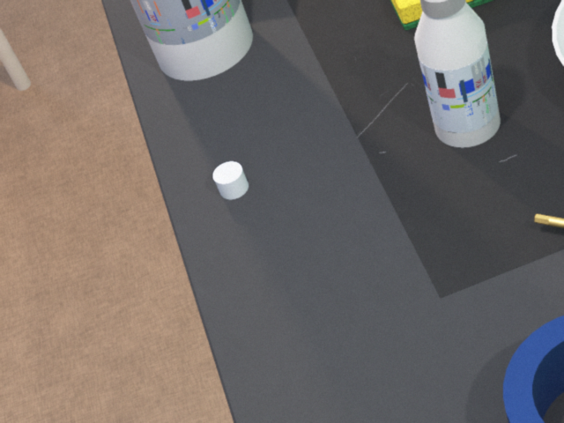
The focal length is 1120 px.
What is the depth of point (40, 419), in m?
1.536
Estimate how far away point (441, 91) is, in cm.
78.7
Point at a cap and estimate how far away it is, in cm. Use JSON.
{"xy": [231, 180], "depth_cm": 83.8}
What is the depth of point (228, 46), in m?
0.949
